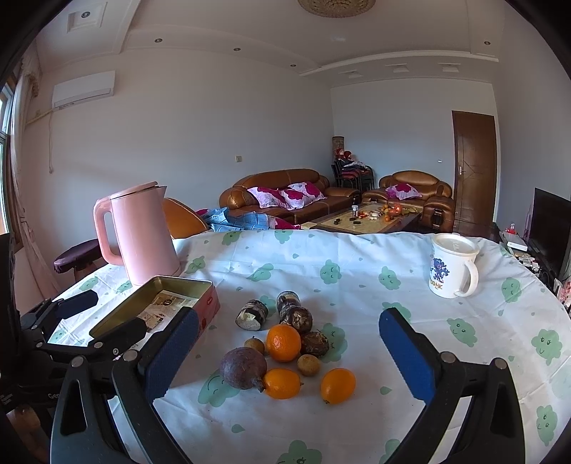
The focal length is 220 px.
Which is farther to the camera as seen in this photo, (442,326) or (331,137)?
(331,137)

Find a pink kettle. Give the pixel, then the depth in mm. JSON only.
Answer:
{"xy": [137, 236], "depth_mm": 388}

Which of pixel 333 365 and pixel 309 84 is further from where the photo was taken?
pixel 309 84

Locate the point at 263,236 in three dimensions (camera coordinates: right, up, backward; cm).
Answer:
(-5.9, 2.4, -52.1)

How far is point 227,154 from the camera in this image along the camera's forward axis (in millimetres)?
2754

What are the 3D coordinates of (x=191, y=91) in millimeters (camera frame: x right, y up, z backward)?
(-1260, 2010, -2114)

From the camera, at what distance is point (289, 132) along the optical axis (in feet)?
11.361

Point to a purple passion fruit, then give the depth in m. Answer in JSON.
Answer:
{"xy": [243, 368], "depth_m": 0.194}

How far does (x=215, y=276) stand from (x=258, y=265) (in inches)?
4.01

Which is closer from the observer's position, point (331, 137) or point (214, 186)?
point (214, 186)

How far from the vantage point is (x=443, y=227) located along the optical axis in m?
2.547

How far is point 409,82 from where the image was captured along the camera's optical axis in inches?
112.00

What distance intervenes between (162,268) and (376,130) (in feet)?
14.849

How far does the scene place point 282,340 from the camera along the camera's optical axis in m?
0.238

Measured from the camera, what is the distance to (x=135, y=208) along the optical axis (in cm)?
36.9

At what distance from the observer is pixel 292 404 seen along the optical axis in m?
0.188

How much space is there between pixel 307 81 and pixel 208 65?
7.059ft

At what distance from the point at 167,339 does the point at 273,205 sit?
2.524 metres

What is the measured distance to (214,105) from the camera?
7.927ft

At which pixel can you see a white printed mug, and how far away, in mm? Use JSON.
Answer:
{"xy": [451, 266], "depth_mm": 291}
